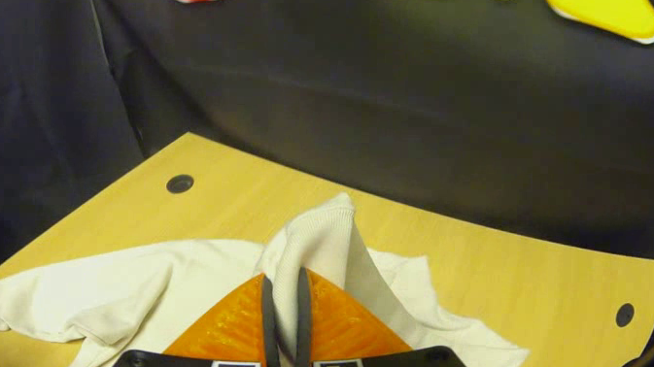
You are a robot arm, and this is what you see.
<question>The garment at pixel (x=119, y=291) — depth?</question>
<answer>About 35.3 centimeters.</answer>
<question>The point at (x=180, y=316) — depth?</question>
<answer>About 33.9 centimeters.</answer>
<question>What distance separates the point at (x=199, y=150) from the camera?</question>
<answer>About 64.4 centimeters.</answer>
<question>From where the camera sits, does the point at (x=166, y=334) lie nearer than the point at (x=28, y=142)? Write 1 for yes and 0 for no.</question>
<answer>1</answer>
